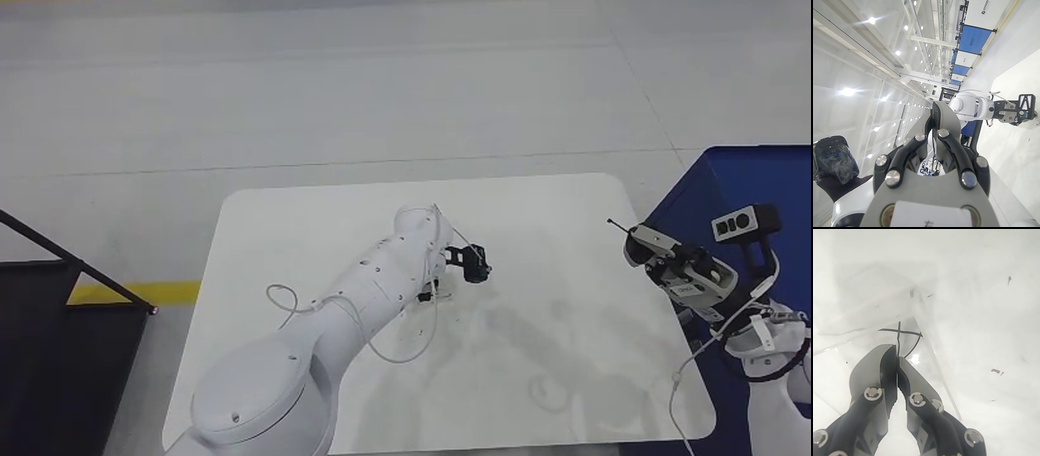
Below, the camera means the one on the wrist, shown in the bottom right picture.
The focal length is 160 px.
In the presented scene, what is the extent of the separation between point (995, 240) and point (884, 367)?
0.315 feet

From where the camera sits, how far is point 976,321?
124 mm

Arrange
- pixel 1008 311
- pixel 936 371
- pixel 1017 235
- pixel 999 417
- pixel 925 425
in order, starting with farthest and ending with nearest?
pixel 999 417
pixel 936 371
pixel 1008 311
pixel 1017 235
pixel 925 425

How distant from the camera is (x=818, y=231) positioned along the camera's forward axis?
8.7 centimetres

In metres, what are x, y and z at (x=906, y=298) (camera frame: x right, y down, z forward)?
(-0.014, -0.031, 0.113)

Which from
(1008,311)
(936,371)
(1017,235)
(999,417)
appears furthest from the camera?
(999,417)

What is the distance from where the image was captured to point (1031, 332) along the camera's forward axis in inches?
5.08

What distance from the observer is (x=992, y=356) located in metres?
0.141

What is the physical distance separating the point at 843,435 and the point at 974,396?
5.60 inches

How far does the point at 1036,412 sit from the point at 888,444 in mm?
228

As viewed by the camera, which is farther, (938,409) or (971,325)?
(971,325)

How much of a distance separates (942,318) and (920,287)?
2.8 centimetres

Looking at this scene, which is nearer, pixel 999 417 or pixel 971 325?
pixel 971 325

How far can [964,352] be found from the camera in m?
0.139

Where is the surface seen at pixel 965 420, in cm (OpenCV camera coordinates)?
(5.0, 9.9, 19.8)

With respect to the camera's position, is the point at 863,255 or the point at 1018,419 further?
the point at 1018,419

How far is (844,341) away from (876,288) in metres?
0.056

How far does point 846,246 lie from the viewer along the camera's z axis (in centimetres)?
9.3

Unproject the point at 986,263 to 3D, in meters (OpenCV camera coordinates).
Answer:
(0.035, -0.046, 0.103)

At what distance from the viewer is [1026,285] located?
0.111 meters

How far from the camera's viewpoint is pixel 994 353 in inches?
5.50

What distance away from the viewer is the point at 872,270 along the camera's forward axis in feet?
0.334

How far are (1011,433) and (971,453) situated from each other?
19.0 centimetres
